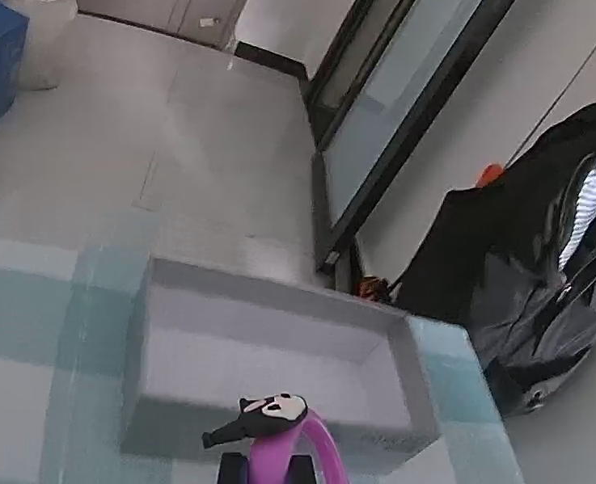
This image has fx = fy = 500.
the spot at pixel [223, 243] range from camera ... 1122 mm
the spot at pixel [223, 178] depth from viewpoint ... 1338 mm
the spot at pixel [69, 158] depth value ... 1115 mm
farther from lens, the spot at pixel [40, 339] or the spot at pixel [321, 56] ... the spot at pixel [321, 56]
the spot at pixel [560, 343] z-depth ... 486 mm
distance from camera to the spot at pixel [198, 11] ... 2107 mm
